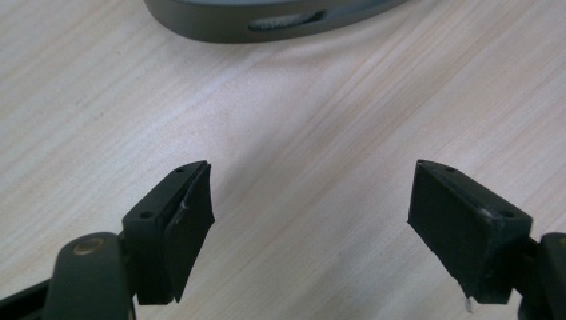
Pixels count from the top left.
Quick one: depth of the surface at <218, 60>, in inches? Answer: 5.4
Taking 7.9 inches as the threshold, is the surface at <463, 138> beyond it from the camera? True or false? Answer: False.
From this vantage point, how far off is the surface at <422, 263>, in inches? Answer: 6.2
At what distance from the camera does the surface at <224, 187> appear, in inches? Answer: 5.6
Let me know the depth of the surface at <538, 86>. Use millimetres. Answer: 159
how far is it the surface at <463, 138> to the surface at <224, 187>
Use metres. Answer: 0.130
